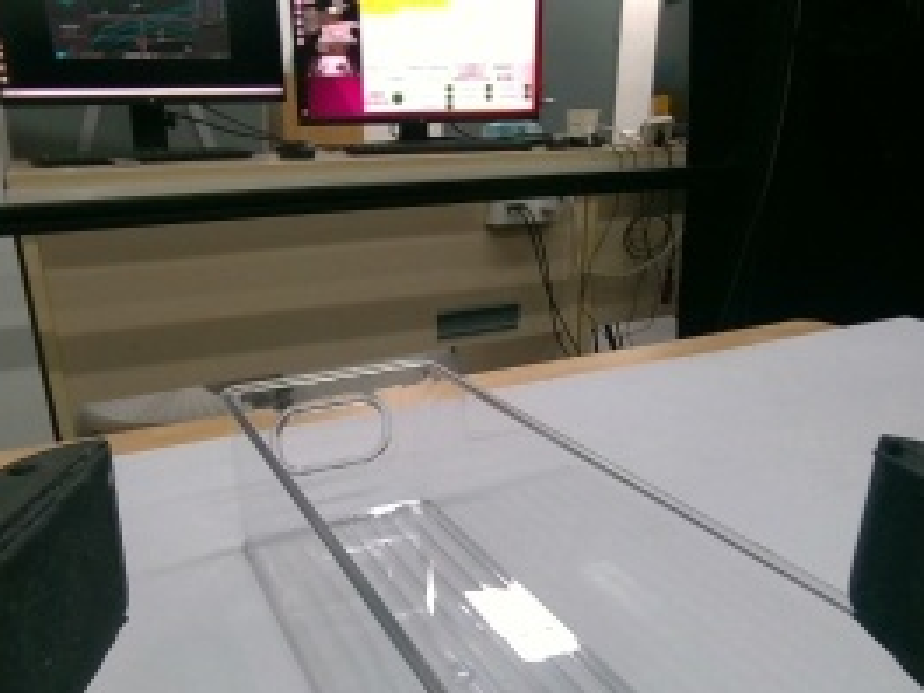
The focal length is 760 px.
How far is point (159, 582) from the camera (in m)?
0.328
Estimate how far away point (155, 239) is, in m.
1.397
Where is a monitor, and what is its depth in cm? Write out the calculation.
Location: (411, 61)
Edge pixels: (295, 70), (540, 70)
Size in pixels = 540 - 295 = 245 px
Real size ≈ 59.6 cm
Depth = focal length · real size / size in pixels = 760 · 59.6 / 245 = 184.9 cm
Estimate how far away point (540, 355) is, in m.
1.837
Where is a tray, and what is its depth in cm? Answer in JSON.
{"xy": [589, 673], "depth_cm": 25.9}
